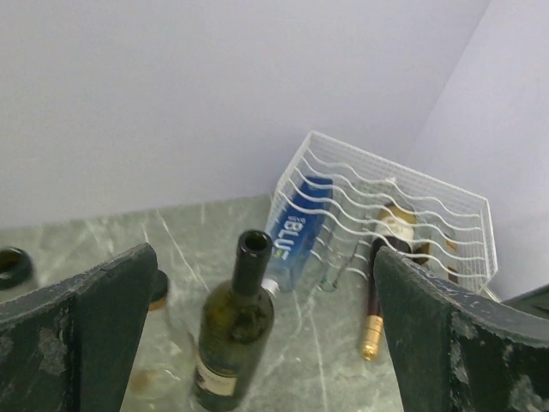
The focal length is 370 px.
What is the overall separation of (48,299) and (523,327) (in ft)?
0.335

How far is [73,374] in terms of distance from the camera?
90 mm

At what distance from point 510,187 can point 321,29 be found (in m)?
0.474

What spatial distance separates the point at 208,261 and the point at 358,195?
32.8 cm

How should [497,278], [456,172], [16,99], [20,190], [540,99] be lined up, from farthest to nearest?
[456,172] > [497,278] > [540,99] > [20,190] > [16,99]

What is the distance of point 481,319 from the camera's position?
7.4 cm

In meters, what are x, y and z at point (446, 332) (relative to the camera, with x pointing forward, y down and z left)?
(0.084, 0.029, -0.040)

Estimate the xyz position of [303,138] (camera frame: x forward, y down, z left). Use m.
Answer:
(0.746, -0.135, -0.058)

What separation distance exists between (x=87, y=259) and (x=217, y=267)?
0.205m

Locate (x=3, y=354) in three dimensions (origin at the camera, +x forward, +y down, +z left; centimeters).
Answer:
(6.7, 2.7, 5.0)

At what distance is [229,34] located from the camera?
55.1 cm

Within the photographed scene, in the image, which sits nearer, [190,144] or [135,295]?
[135,295]

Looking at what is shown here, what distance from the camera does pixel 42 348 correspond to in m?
0.078

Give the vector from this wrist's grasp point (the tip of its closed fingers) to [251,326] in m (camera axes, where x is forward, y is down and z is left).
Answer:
(0.202, 0.096, 0.017)

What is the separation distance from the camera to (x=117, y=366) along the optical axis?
11.4cm

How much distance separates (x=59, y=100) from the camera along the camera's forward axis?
51.7 centimetres

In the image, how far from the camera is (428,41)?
0.712m

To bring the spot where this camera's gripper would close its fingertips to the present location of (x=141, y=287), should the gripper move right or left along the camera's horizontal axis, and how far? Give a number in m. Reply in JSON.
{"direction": "left", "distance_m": 0.044}

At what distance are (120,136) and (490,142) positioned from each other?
697 mm

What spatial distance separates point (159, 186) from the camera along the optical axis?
67.9 centimetres

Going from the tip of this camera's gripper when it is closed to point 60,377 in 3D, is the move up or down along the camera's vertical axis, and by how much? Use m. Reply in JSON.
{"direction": "down", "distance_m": 0.021}

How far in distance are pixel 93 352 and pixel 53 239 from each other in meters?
0.596

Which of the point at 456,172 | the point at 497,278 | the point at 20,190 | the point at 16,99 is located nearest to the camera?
the point at 16,99

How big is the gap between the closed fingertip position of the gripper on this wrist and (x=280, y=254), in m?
0.452

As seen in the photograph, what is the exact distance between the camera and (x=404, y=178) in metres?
0.718

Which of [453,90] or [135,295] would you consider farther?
[453,90]

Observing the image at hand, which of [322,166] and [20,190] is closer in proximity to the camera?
[20,190]
